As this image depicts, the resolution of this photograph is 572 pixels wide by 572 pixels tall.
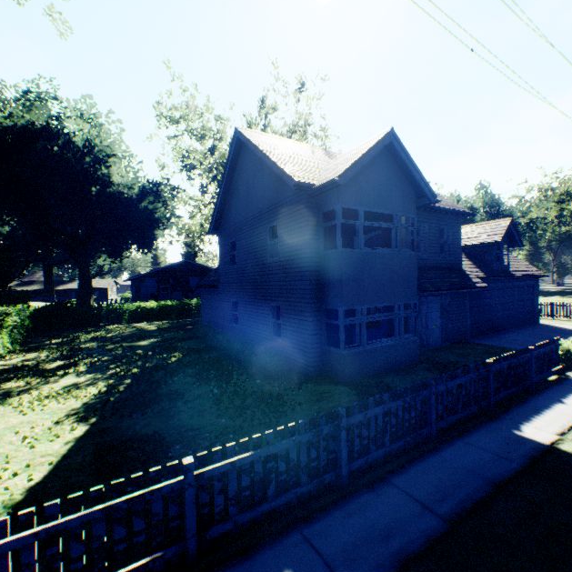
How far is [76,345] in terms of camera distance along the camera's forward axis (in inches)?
711

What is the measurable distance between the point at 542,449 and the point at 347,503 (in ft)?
13.7

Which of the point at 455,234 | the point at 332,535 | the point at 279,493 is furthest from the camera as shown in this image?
the point at 455,234

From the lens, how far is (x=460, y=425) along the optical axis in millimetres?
6725

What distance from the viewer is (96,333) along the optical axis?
2214 cm

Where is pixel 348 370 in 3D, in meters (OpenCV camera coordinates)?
(2.17, 2.91, 10.04)

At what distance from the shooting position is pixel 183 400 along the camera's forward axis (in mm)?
8840

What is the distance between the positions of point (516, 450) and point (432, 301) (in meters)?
9.53

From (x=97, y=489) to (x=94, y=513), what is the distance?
0.22 meters

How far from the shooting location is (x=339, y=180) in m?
9.00

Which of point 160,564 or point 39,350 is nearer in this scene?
point 160,564

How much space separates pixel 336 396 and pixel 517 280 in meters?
17.8

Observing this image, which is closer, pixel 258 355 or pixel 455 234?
pixel 258 355

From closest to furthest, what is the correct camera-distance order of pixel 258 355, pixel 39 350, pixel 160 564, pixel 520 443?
pixel 160 564
pixel 520 443
pixel 258 355
pixel 39 350

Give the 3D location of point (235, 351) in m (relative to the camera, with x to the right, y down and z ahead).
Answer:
(-2.38, 3.05, 13.65)

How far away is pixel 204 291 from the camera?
2277 cm

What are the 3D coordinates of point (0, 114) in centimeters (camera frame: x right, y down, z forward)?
(-3038, -1832, 3102)

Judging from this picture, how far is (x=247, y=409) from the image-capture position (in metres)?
8.03

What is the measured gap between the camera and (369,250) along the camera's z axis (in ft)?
35.0

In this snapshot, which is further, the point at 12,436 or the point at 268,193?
the point at 268,193

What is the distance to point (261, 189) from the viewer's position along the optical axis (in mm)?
13652

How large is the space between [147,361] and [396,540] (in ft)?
40.7

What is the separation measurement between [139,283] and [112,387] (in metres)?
28.3
